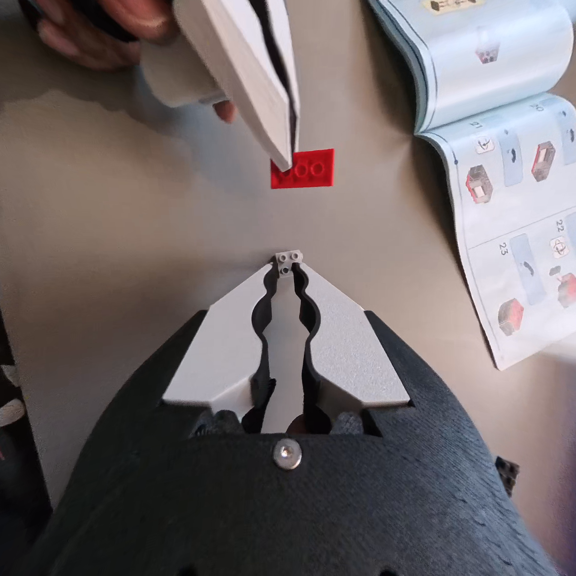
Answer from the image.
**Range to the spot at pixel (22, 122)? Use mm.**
141 mm

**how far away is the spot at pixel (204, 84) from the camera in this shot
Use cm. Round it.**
10 cm

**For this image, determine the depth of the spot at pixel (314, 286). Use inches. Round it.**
4 in

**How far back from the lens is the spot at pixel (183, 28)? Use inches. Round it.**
3 in

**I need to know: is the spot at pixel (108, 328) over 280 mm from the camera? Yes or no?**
no

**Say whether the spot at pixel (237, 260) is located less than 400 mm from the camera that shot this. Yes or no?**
yes

